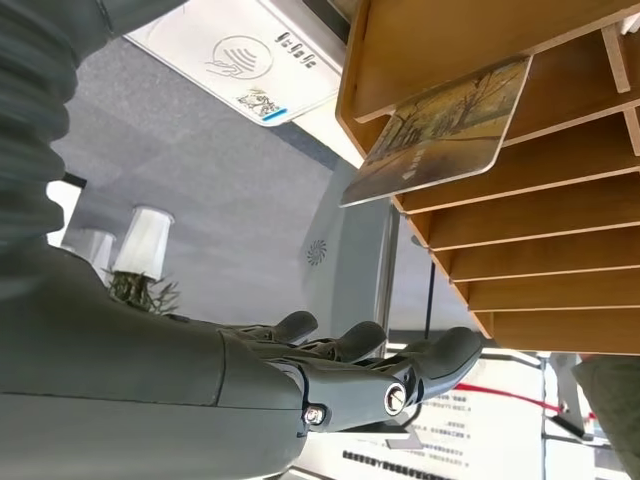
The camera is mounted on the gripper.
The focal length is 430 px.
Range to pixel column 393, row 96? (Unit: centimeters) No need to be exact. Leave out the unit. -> 17
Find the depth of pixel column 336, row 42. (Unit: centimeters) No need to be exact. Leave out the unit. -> 20
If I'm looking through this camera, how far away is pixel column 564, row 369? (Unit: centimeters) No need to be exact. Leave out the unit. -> 303
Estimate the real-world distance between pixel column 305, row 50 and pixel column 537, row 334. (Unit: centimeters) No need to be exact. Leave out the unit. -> 19
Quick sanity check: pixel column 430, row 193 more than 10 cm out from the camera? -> yes
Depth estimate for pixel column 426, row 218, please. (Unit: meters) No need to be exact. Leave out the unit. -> 0.22
